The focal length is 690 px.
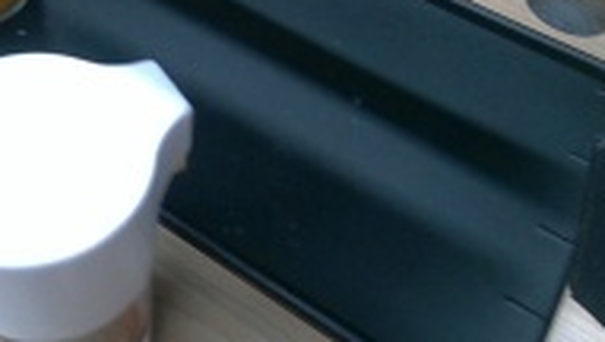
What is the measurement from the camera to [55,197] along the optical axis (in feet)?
0.481

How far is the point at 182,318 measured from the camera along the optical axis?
272 mm

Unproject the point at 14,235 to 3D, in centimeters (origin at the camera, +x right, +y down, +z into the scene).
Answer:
(-6.1, 1.4, 14.1)

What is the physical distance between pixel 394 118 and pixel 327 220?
0.065m

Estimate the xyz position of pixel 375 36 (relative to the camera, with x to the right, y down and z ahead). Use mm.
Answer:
(36, -69, 356)

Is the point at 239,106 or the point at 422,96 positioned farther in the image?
the point at 422,96

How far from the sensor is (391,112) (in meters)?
0.331

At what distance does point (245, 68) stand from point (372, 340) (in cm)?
13.7

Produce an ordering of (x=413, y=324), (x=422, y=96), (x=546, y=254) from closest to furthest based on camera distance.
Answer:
(x=413, y=324) → (x=546, y=254) → (x=422, y=96)

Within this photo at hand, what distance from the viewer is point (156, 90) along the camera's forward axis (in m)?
0.166

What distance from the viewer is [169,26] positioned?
1.090 ft

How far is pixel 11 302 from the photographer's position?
15.2cm

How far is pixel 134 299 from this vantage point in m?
0.187

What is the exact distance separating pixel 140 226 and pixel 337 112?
0.179 meters

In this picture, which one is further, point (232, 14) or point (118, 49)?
point (232, 14)

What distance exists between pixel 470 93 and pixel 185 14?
0.144 metres

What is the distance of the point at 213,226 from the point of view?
0.280 metres

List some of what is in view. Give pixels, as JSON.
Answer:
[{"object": "white-capped glass spice jar", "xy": [45, 216]}]
